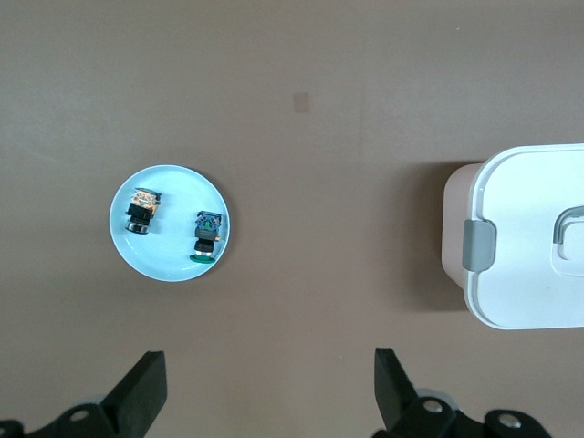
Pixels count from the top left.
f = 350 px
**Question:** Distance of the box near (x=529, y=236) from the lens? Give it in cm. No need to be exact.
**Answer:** 43 centimetres

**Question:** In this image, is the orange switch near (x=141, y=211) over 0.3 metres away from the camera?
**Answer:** yep

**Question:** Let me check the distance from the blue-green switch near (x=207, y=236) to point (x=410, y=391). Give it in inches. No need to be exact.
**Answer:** 18 inches

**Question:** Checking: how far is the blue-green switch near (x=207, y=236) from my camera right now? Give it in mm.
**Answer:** 540 millimetres

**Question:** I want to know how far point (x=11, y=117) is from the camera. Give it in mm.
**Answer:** 531 millimetres

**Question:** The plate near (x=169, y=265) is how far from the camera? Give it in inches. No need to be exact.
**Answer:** 23 inches

